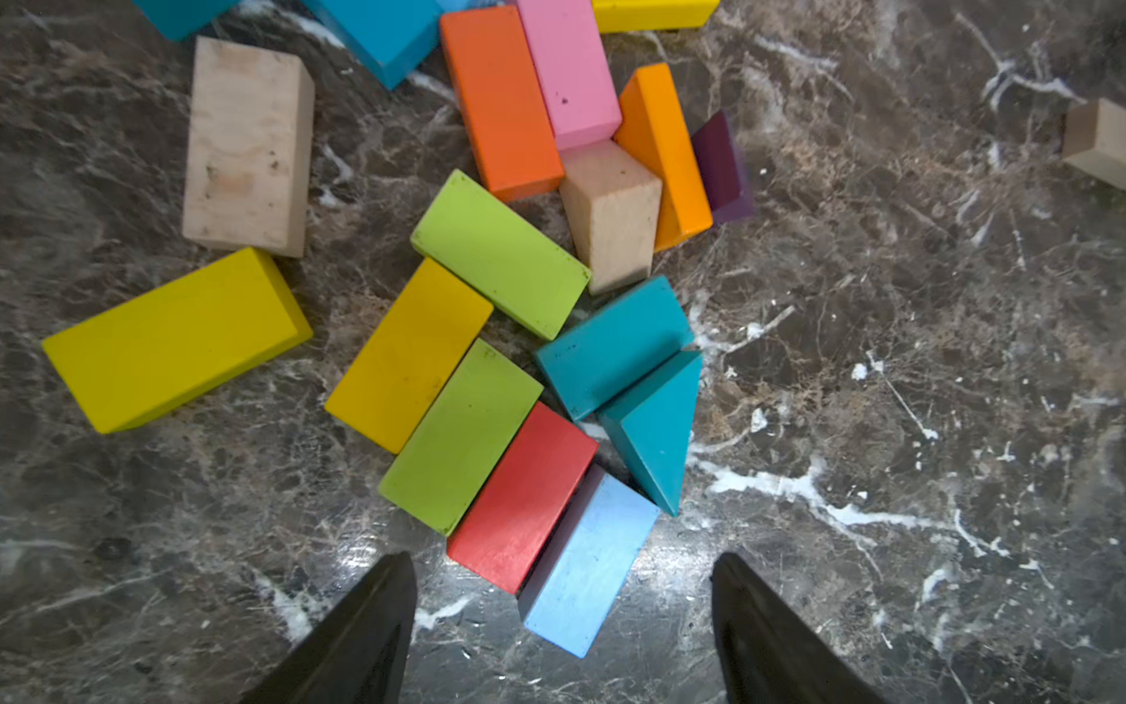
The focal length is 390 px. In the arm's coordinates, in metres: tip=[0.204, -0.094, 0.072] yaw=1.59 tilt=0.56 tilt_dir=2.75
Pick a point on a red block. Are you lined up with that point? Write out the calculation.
Red block: at (525, 500)
Spot straight below the gripper: (525, 504)
Error right in the picture ≈ 0.000 m
Error up in the picture ≈ 0.001 m
Picture right, in the arm's axes = (cos(yaw), sin(yaw)) = (cos(1.59), sin(1.59)) = (-0.019, 1.000)
Picture up, in the arm's axes = (-sin(yaw), cos(yaw)) = (-1.000, -0.019)
Move = error right × picture right + error up × picture up = 0.000 × (-0.019, 1.000) + 0.001 × (-1.000, -0.019) = (-0.001, 0.000) m
New position = tip + move = (0.204, -0.094) + (-0.001, 0.000) = (0.203, -0.094) m
Length of the move = √((-0.001)² + 0.000²) = 0.001 m
Lined up (within 0.02 m)? 0.001 < 0.02, so yes
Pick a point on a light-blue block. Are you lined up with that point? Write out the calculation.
Light-blue block: at (588, 565)
Spot straight below the gripper: (525, 504)
Error right in the picture ≈ 0.025 m
Error up in the picture ≈ -0.024 m
Picture right, in the arm's axes = (cos(yaw), sin(yaw)) = (cos(1.59), sin(1.59)) = (-0.019, 1.000)
Picture up, in the arm's axes = (-sin(yaw), cos(yaw)) = (-1.000, -0.019)
Move = error right × picture right + error up × picture up = 0.025 × (-0.019, 1.000) + (-0.024) × (-1.000, -0.019) = (0.024, 0.025) m
New position = tip + move = (0.204, -0.094) + (0.024, 0.025) = (0.228, -0.069) m
Length of the move = √(0.024² + 0.025²) = 0.035 m
Lined up (within 0.02 m)? 0.035 ≥ 0.02, so no
